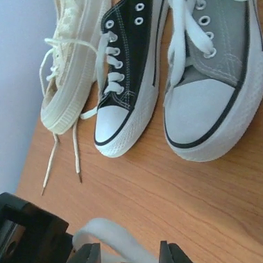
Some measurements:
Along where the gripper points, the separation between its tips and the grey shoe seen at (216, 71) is 13.4 centimeters.
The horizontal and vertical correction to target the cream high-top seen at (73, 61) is 9.0 centimeters to the left and 2.8 centimeters up.
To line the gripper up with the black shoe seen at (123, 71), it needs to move 0.9 centimeters to the left.
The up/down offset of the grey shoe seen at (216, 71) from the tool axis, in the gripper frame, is 4.5 centimeters up.
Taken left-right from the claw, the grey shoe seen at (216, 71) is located 6.1 centimeters to the right.
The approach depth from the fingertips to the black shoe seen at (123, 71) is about 24.8 centimeters.
